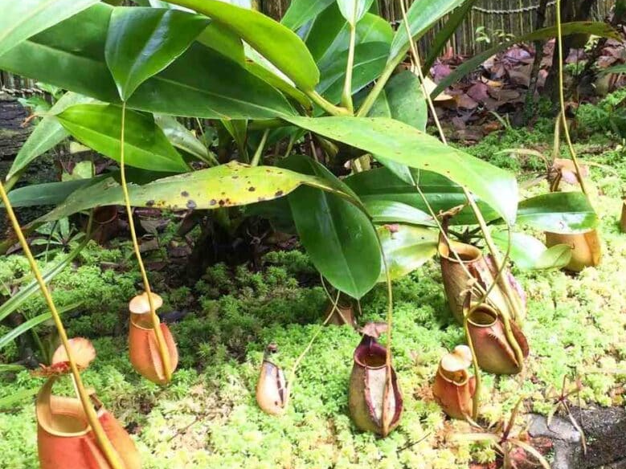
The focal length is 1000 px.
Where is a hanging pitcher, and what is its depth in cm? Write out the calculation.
Location: (374, 389)
Opposite edges: (366, 331), (379, 434)
Size in the image = sqrt((379 - 366)^2 + (434 - 331)^2) = 104 px
True size: about 11.1 cm
Distance = focal length * true size / size in the image = 1000 * 11.1 / 104 = 106.7 cm
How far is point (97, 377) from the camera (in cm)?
114.5
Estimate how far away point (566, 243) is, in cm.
132.2
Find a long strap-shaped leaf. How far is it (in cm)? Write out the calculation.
Location: (192, 189)
Opposite edges: (26, 226), (325, 182)
Size in the image = sqrt((325 - 26)^2 + (226 - 182)^2) = 302 px
True size: about 31.4 cm
Distance = focal length * true size / size in the image = 1000 * 31.4 / 302 = 104.0 cm
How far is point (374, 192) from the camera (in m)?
1.31
